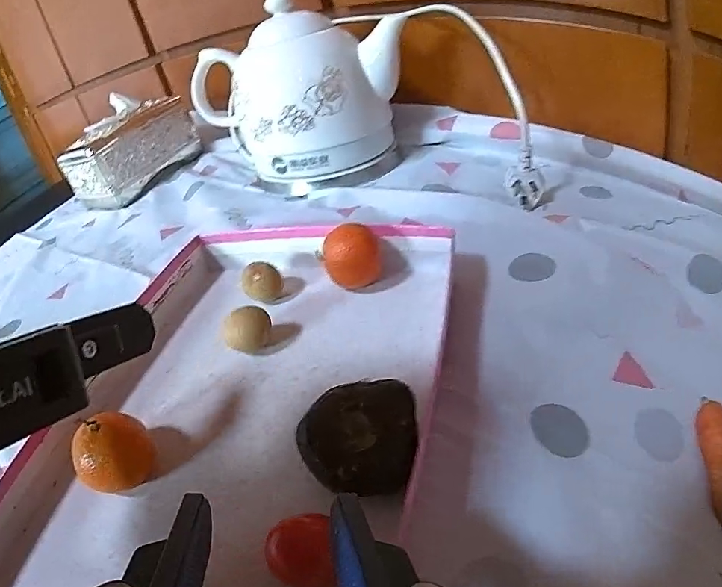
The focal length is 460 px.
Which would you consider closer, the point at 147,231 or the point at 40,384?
the point at 40,384

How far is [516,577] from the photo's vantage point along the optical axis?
137 millimetres

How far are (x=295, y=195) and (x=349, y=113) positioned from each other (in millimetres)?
97

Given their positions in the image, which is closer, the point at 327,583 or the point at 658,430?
the point at 327,583

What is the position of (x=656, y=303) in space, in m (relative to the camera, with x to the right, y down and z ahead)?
(0.185, -0.004, 0.244)

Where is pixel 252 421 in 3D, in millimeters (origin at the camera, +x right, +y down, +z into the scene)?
(-51, 61, 208)

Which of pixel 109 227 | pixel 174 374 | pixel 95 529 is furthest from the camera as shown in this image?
pixel 109 227

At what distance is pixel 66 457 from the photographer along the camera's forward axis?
0.197m

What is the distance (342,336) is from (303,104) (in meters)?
0.225

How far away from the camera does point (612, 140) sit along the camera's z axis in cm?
39.2

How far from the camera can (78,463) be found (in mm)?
166

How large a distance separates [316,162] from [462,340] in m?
0.240

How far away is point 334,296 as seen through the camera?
279 mm

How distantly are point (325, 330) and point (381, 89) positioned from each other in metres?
0.256

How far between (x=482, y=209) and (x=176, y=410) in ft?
0.777

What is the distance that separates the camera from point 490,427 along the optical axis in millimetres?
190

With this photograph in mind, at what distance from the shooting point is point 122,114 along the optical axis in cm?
51.8

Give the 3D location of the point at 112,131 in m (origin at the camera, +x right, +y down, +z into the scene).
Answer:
(-0.294, -0.217, 0.492)

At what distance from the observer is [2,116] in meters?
2.980

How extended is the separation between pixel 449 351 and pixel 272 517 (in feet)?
0.387

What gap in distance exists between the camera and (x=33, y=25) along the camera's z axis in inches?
30.30

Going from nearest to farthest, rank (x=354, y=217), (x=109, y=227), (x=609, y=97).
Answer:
1. (x=354, y=217)
2. (x=609, y=97)
3. (x=109, y=227)

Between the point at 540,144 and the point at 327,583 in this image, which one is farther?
the point at 540,144
